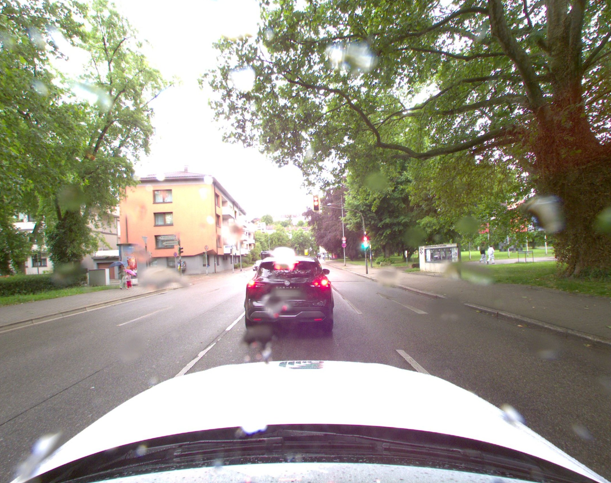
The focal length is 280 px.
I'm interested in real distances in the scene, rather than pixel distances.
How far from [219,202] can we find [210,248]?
7926mm

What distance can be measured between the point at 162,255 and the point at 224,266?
30.2 feet

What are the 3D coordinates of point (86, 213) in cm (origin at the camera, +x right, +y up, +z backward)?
(-1352, 170, -1667)

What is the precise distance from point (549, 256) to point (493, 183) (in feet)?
30.0

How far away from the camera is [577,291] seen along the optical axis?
26.8 ft

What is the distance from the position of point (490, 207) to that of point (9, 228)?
31.2 m

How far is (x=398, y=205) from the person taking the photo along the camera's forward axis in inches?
1295

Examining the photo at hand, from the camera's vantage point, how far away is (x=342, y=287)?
1386 centimetres

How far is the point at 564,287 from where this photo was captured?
341 inches

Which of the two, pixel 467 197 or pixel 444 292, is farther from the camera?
pixel 467 197

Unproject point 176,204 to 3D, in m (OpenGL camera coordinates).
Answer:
(-15.95, 4.39, -33.57)

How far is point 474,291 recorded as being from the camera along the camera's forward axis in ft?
32.8

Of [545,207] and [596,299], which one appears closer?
[596,299]

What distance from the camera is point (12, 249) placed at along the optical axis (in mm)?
17328

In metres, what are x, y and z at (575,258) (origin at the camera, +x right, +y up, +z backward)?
(9.56, -0.63, -10.06)

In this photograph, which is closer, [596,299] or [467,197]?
[596,299]

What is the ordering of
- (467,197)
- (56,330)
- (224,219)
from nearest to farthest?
(56,330) < (467,197) < (224,219)

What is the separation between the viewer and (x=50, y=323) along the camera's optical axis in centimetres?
781

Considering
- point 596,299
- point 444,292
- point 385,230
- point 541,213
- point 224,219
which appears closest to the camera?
point 596,299

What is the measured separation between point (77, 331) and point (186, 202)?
29.5 m

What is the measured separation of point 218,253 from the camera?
3583 cm

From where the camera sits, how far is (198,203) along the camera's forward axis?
3379cm

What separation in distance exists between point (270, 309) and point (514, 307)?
6.28 meters
